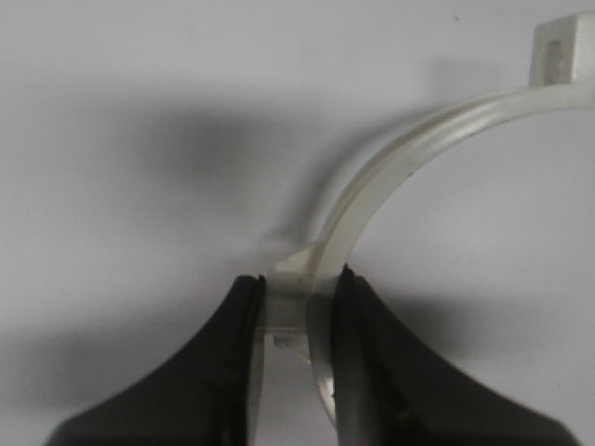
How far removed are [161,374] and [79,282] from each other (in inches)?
3.29

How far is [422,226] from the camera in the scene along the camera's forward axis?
173 millimetres

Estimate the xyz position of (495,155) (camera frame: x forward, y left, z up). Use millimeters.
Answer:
(180, -77, 18)

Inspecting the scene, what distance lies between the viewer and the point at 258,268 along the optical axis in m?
0.158

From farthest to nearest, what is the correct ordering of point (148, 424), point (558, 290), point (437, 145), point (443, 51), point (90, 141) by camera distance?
point (558, 290) → point (443, 51) → point (90, 141) → point (437, 145) → point (148, 424)

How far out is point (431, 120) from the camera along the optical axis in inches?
4.80

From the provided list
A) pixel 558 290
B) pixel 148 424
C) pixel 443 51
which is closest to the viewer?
pixel 148 424

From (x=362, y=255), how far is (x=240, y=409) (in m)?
0.096

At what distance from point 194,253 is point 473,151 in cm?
11.2

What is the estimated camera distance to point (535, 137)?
0.184 meters

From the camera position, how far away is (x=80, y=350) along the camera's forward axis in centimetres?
14.5

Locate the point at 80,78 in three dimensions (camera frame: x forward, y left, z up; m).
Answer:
(0.141, 0.067, 0.038)

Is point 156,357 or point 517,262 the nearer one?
point 156,357

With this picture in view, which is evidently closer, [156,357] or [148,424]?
[148,424]

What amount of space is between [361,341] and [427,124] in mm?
62

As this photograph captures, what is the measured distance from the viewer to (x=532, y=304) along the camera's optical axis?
0.189m

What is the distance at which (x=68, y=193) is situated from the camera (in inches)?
5.57

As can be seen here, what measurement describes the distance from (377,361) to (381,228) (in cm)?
9.1

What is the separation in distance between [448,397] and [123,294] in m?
0.112

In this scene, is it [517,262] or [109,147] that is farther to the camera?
[517,262]

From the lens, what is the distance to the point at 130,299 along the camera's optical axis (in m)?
0.148

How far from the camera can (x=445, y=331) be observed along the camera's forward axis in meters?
0.178

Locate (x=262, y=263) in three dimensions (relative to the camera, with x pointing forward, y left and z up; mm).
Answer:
(159, 12, -21)
